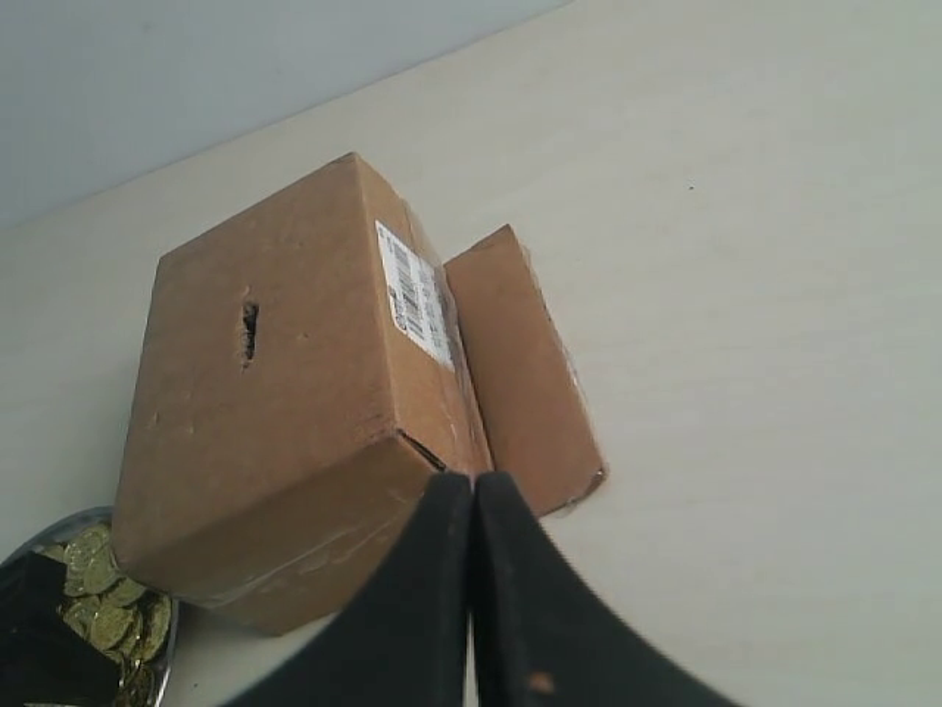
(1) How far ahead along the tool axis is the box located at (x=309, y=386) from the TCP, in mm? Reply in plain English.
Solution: The forward distance from the fingertips along the gripper's pointing direction to the box located at (x=309, y=386) is 165mm.
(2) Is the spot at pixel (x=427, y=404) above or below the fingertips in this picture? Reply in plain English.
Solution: In the picture, the spot at pixel (x=427, y=404) is above the fingertips.
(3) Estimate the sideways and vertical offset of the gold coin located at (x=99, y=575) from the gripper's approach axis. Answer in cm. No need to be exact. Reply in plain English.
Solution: To center the gold coin located at (x=99, y=575) on the tool axis, the gripper moves 21cm to the left and 21cm down.
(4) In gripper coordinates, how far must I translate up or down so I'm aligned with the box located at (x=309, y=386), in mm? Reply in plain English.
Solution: The TCP, moving up or down in the end effector's frame to center on the box located at (x=309, y=386), needs to go 53mm down.
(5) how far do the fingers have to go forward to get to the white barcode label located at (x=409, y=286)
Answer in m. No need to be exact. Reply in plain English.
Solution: Along the gripper's pointing direction, the white barcode label located at (x=409, y=286) lies ahead of the fingertips by 0.23m.
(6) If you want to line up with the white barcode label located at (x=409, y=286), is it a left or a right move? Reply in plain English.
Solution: The white barcode label located at (x=409, y=286) lies to the gripper's left.
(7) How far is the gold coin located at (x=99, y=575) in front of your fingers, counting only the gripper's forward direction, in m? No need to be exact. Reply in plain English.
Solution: Depth-wise, along the approach, the gold coin located at (x=99, y=575) lies in front of the fingers by 0.24m.
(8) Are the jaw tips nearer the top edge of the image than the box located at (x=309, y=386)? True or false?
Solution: False.
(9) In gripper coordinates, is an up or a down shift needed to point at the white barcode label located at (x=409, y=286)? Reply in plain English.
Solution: For pointing at the white barcode label located at (x=409, y=286), the required vertical shift in the gripper frame is down.
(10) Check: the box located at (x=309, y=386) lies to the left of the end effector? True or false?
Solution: True
